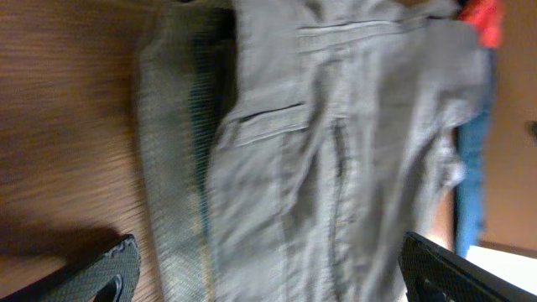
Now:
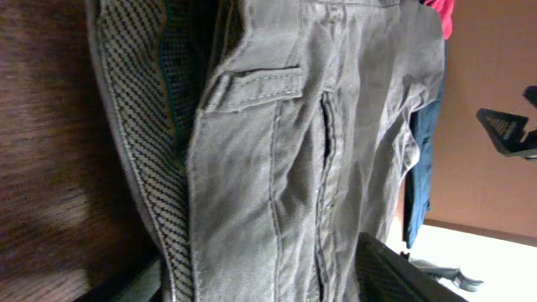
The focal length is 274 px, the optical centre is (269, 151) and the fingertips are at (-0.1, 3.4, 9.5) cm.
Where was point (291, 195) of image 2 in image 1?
[301, 209]
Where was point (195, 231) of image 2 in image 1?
[212, 234]
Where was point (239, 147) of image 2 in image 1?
[248, 171]
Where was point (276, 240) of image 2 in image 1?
[283, 247]
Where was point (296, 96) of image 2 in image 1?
[301, 128]
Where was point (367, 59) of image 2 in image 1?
[388, 82]
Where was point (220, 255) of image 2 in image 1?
[233, 255]
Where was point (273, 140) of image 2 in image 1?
[280, 164]
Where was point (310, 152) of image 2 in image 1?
[318, 173]
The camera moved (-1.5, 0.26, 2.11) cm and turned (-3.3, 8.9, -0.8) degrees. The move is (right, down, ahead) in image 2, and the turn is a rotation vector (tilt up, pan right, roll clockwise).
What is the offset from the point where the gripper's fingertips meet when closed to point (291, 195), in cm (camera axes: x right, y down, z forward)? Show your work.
Match in image 1: (301, 209)
Lens distortion: small
With the camera's turn undone = (301, 209) rotated by (3.3, -8.9, 0.8) degrees = (257, 193)
Parallax in x = 257 - 291 = -34 px
Pixels from centre = 257 - 269 = -12 px
Depth = (focal length × move right - pixels from centre × move ahead) / parallax = (274 × (-1.5) - (-12) × 2.11) / (-34) = (-411 - (-25.32)) / (-34) = -385.68 / (-34) = 11.3 cm
Right of the camera = (x - centre x) × depth / focal length = (291 - 269) × 11.3 / 274 = 0.9 cm
Down from the camera = (y - centre y) × depth / focal length = (195 - 151) × 11.3 / 274 = 1.8 cm
Offset = (right, down, depth) - fingertips = (0.9, 1.8, 11.3) - (-0.1, 3.4, 9.5) = (1.0, -1.6, 1.8) cm
Would closing now pinch that exact spot? no
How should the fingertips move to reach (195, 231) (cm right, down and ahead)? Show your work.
Match in image 1: (212, 234)
Lens distortion: small
With the camera's turn undone = (212, 234) rotated by (3.3, -8.9, 0.8) degrees = (166, 219)
Parallax in x = 166 - 195 = -29 px
Pixels from centre = 166 - 269 = -103 px
Depth = (focal length × move right - pixels from centre × move ahead) / parallax = (274 × (-1.5) - (-103) × 2.11) / (-29) = (-411 - (-217.33)) / (-29) = -193.67 / (-29) = 6.7 cm
Right of the camera = (x - centre x) × depth / focal length = (195 - 269) × 6.7 / 274 = -1.8 cm
Down from the camera = (y - centre y) × depth / focal length = (231 - 151) × 6.7 / 274 = 2.0 cm
Offset = (right, down, depth) - fingertips = (-1.8, 2.0, 6.7) - (-0.1, 3.4, 9.5) = (-1.7, -1.4, -2.8) cm
Would closing now pinch that exact spot? no
